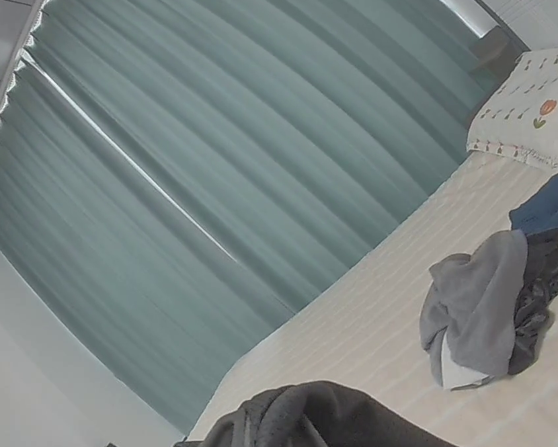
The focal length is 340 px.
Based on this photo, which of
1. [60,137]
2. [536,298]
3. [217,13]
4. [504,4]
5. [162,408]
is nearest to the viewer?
[536,298]

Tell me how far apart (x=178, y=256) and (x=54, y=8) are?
1.85m

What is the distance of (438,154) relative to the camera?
155.3cm

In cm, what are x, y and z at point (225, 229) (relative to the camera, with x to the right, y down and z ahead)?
(-30.2, 3.1, 190.6)

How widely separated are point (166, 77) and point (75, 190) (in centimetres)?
103.0

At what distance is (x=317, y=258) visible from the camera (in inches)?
72.19

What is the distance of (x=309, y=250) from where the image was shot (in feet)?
6.01

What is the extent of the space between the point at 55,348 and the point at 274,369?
212.4cm

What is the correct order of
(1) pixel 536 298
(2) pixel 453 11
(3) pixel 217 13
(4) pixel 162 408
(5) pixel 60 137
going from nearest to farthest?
1. (1) pixel 536 298
2. (2) pixel 453 11
3. (3) pixel 217 13
4. (5) pixel 60 137
5. (4) pixel 162 408

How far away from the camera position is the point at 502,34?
112.0cm

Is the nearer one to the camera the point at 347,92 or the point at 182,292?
the point at 347,92

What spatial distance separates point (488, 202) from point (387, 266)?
1.330 ft

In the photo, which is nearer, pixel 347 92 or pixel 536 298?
pixel 536 298

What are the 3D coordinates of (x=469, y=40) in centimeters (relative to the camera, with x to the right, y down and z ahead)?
(89.2, -84.7, 138.3)

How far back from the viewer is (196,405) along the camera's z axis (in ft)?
7.77

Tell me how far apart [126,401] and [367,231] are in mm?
2304

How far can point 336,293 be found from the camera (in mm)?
1360

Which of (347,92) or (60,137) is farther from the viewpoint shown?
(60,137)

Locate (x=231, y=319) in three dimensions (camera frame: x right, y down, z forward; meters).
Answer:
(-0.290, 0.594, 2.065)

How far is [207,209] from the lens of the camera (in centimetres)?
189.9

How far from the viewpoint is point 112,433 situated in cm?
216.1

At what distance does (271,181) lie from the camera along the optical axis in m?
1.77

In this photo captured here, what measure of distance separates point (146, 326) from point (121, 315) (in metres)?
0.22
